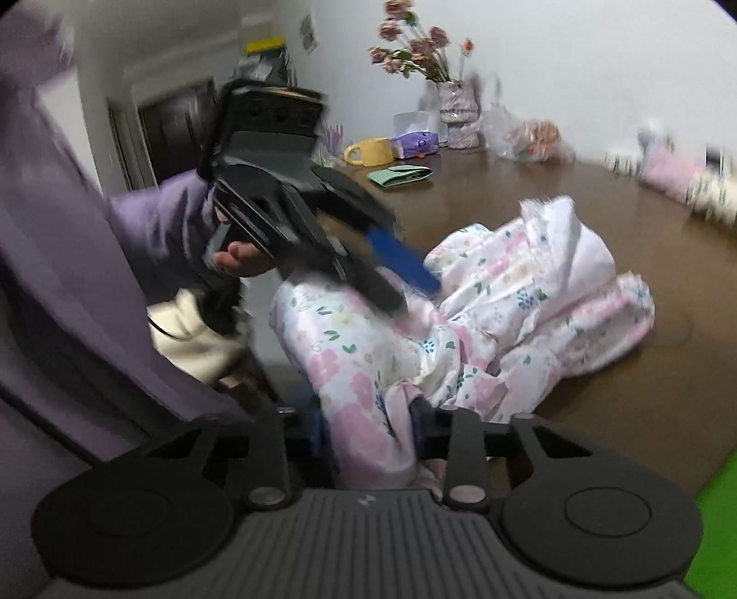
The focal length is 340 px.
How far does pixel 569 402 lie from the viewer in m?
0.164

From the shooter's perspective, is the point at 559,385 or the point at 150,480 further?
the point at 559,385

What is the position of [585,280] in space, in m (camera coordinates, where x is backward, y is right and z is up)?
(-0.178, 0.131, 0.016)

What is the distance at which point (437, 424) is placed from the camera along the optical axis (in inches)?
3.68

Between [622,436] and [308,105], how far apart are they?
11.92 inches

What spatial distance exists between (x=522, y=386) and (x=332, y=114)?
8.351 ft

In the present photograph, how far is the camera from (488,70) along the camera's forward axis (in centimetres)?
89.0

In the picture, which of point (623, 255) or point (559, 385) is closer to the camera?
point (559, 385)

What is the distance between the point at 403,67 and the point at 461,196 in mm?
815

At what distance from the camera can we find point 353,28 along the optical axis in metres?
1.502

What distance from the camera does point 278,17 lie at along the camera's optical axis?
2.459 metres

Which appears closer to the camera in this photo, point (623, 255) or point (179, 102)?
point (623, 255)

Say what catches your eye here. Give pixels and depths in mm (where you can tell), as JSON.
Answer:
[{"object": "flower vase", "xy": [459, 115], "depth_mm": 996}, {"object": "green pouch", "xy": [400, 175], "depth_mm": 681}, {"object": "brown worktop", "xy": [645, 404], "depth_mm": 143}, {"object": "purple sleeve", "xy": [151, 221]}, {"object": "mug", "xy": [368, 151], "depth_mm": 962}]

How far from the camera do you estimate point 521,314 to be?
17.7 centimetres

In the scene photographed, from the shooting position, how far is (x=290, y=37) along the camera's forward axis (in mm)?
2386

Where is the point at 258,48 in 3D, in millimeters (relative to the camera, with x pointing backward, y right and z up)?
(-2659, -1092, 2604)

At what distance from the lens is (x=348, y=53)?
167.7cm

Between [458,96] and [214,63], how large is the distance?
3576mm
